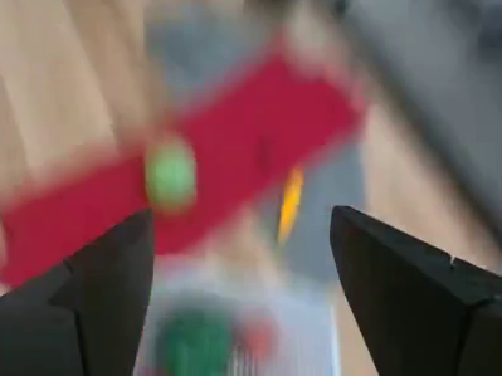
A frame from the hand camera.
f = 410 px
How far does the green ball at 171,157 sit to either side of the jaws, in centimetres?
4.2cm left or so.
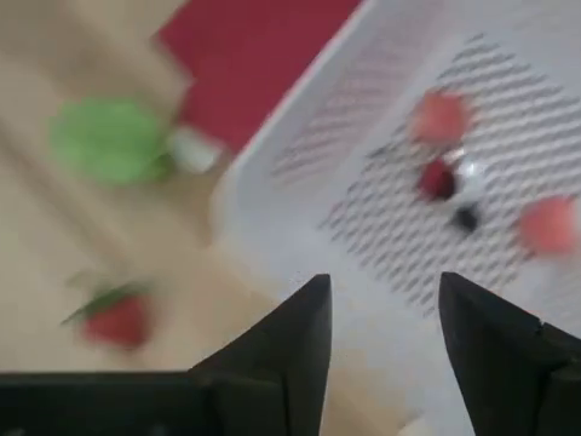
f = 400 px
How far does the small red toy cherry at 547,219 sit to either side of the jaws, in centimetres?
9.4cm right or so.
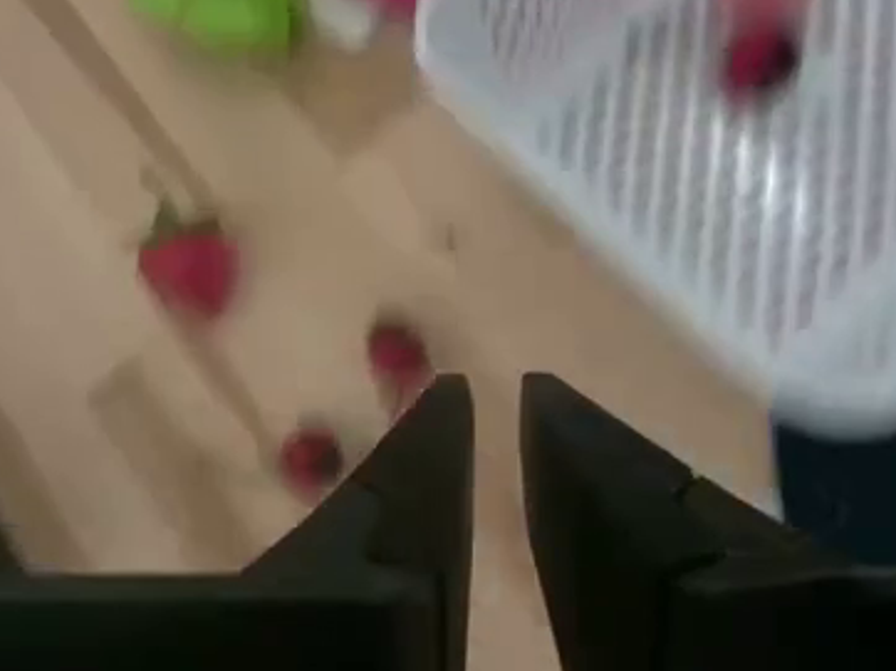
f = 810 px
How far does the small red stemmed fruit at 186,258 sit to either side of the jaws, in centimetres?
9.1cm left or so.
